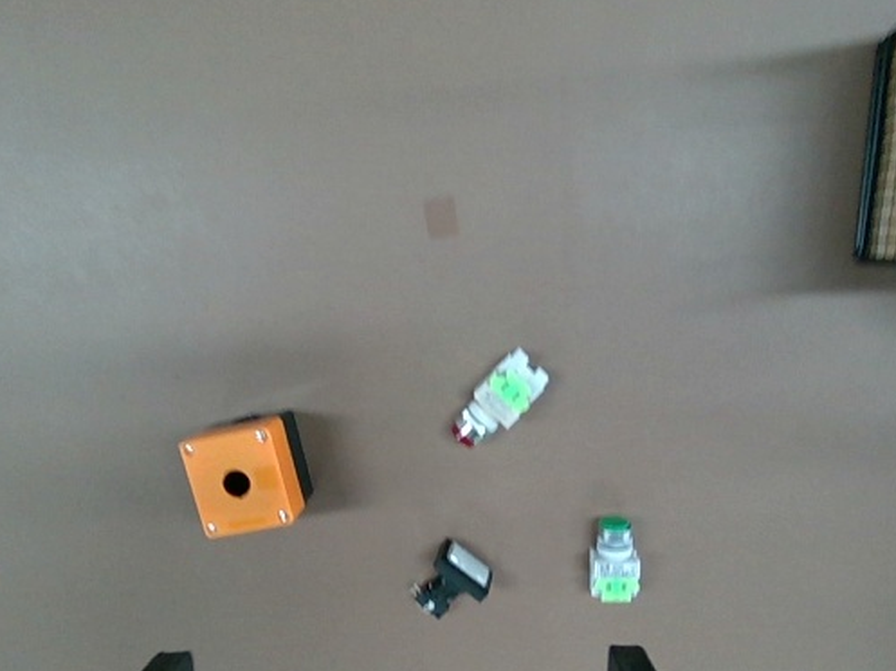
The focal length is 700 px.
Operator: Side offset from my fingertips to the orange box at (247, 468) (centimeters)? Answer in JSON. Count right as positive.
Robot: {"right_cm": -14.2}
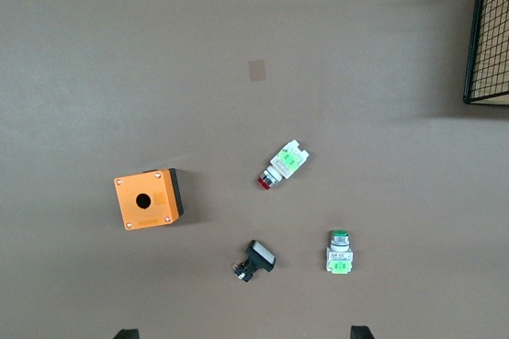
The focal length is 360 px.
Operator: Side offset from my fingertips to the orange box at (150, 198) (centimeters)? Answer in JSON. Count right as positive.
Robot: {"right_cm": -16.4}
